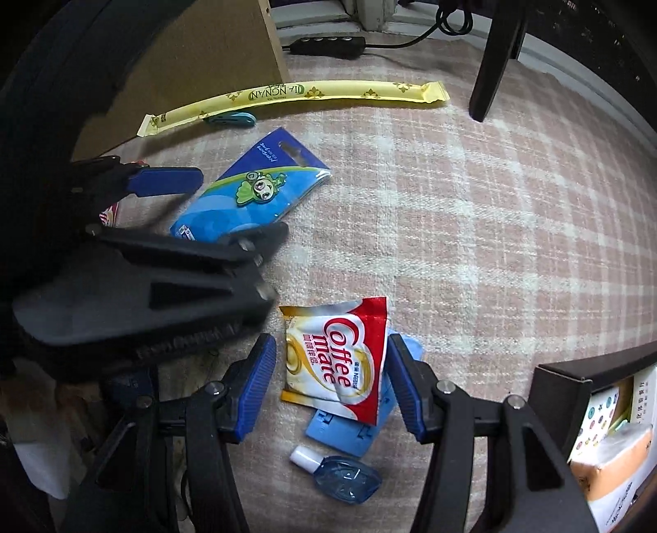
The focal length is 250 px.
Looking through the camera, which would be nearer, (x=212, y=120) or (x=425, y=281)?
(x=425, y=281)

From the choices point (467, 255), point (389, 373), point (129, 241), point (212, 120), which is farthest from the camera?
point (212, 120)

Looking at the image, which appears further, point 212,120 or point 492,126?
point 212,120

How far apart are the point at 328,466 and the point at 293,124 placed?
0.23m

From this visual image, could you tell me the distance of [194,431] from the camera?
0.179 feet

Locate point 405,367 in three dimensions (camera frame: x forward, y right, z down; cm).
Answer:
(9.2, 3.0, 3.8)

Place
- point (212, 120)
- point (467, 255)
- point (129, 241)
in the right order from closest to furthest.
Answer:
point (129, 241), point (467, 255), point (212, 120)

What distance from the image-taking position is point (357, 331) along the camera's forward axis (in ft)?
0.39

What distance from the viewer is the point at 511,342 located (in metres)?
0.12

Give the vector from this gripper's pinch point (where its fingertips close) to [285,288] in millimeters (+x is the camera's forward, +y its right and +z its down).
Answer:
(19, -27, -26)

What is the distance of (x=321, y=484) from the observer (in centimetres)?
10.5

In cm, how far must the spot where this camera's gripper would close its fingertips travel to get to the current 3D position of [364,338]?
2.1

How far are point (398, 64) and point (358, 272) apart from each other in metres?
0.19

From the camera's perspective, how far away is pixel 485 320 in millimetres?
128

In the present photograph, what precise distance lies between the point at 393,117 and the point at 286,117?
0.08m

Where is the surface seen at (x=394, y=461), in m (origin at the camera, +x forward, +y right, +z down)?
(0.124, 0.042, 0.122)

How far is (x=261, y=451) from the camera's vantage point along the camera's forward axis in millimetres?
136

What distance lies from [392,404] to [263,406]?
0.08m

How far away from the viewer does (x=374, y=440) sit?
0.13m

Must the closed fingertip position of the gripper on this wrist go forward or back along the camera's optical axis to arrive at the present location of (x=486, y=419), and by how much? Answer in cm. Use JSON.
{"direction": "back", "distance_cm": 6.8}

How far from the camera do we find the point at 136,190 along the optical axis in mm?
120

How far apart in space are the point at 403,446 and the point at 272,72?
286 mm

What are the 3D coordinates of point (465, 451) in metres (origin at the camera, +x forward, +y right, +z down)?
(0.047, 0.036, 0.048)

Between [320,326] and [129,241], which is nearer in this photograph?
[129,241]

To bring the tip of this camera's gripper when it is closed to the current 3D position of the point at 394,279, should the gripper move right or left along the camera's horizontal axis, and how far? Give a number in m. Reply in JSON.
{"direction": "right", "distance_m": 0.036}

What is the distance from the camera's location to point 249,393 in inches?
3.18

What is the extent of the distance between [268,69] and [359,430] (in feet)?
0.86
